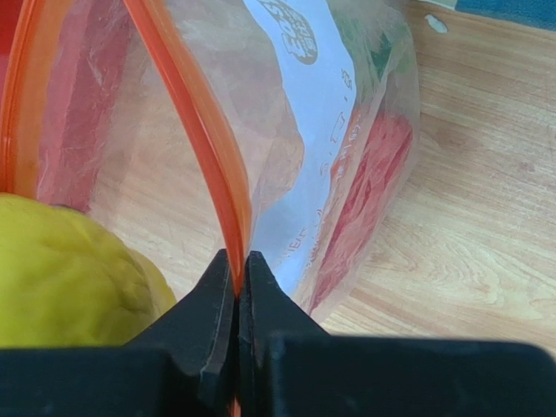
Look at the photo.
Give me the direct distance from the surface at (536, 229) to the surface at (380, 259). 10.5 centimetres
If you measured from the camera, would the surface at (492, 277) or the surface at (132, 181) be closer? the surface at (492, 277)
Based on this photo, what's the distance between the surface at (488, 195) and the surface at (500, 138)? 3.9 centimetres
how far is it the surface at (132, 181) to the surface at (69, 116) 8.4 centimetres
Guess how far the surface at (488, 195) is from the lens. 33.2 centimetres
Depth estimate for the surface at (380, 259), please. 37.1 centimetres
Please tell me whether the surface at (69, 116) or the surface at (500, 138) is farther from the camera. the surface at (69, 116)
